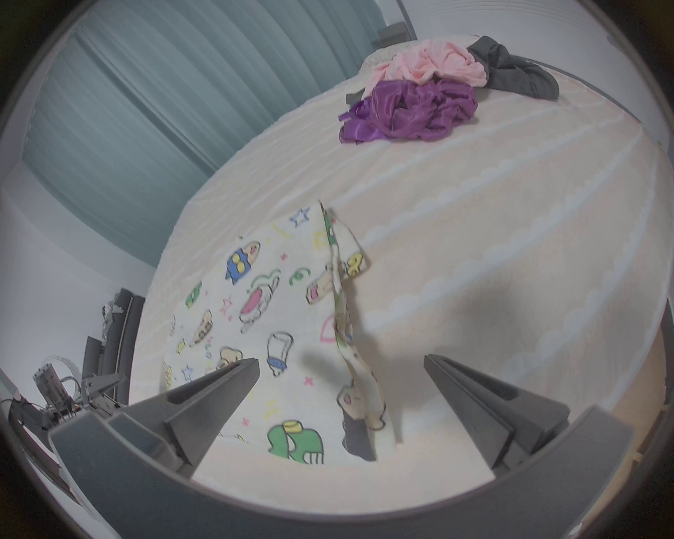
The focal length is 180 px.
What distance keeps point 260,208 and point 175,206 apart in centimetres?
171.8

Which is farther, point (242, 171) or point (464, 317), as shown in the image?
point (242, 171)

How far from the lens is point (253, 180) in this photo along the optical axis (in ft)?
1.421

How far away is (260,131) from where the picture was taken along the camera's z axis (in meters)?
1.097

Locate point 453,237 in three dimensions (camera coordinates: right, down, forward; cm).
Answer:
(9.9, -2.8, 13.7)

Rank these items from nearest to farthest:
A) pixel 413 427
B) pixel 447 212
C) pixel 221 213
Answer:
pixel 413 427 → pixel 447 212 → pixel 221 213

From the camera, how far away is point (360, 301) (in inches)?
5.98

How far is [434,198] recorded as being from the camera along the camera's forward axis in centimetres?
16.2

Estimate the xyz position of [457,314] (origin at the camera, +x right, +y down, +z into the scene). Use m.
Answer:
(0.085, 0.031, 0.112)

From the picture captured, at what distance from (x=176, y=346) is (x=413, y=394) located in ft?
0.976

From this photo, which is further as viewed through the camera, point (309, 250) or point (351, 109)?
point (351, 109)

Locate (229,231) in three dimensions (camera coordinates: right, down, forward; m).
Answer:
(-0.227, -0.083, 0.350)

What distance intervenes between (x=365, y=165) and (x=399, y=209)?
10.5 centimetres

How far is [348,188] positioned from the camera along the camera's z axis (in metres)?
0.225

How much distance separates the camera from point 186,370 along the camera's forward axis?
0.526 ft

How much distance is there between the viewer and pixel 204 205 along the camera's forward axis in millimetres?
643

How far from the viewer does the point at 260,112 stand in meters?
0.988

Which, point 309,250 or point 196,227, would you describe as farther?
point 196,227

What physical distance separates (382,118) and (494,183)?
0.573 feet

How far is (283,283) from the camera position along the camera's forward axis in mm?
168

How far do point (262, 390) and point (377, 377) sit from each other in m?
0.094

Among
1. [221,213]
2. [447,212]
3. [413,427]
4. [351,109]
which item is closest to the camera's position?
[413,427]

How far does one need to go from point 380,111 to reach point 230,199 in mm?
449
